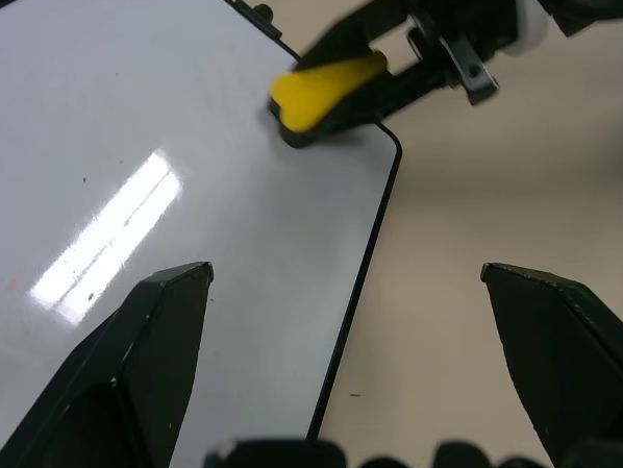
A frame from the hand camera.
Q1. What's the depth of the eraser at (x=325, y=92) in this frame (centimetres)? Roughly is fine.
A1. I'd estimate 21 cm.

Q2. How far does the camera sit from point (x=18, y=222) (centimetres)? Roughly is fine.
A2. Around 15 cm.

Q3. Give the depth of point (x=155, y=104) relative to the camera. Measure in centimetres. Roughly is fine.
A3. Somewhere near 19 cm.

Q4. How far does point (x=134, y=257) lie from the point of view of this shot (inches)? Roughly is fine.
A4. 6 in, roughly.

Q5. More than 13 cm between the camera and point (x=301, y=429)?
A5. yes

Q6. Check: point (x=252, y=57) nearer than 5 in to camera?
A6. no

